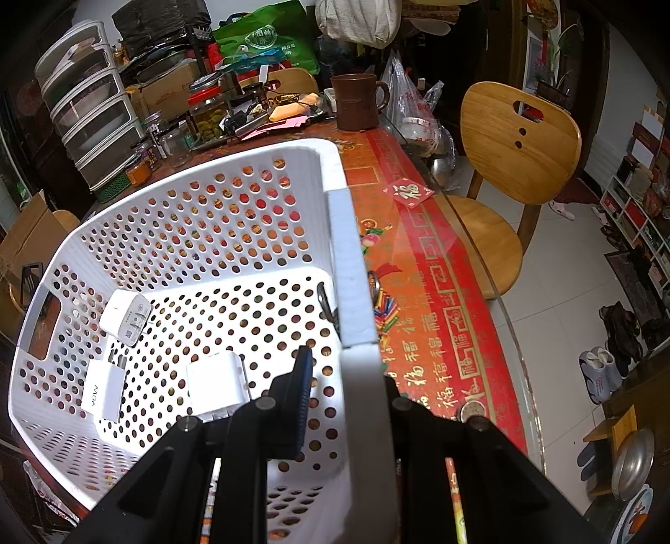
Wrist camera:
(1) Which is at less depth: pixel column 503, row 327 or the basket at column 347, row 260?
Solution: The basket at column 347, row 260
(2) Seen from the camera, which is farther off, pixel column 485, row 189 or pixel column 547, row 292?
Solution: Pixel column 485, row 189
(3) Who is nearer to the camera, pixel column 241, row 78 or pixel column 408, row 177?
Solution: Pixel column 408, row 177
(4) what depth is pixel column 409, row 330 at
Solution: Roughly 20.3 cm
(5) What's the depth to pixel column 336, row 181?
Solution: Roughly 11.1 cm
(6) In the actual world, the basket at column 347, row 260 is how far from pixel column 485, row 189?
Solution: Roughly 170.4 cm
